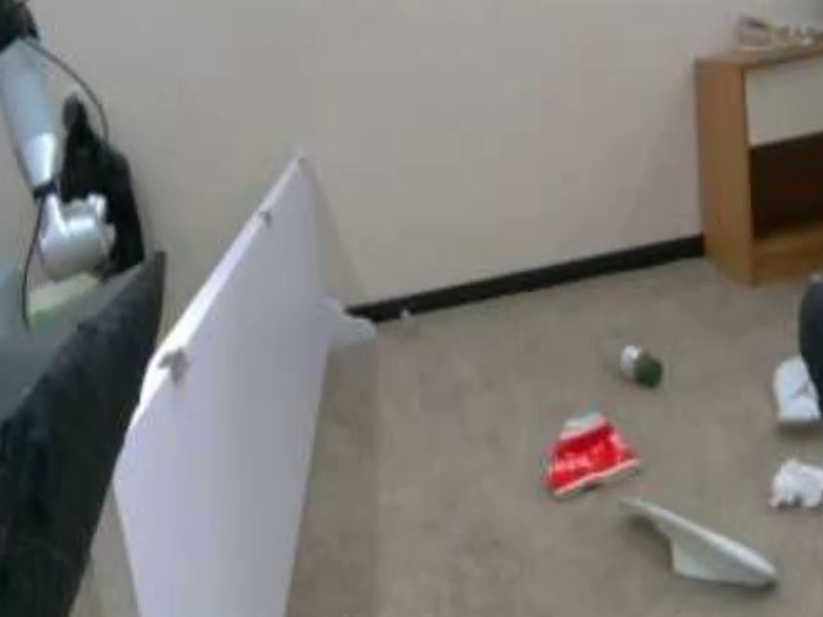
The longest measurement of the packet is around 0.15 metres.
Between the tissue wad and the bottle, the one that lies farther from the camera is the bottle.
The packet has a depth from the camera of 1.43 metres.
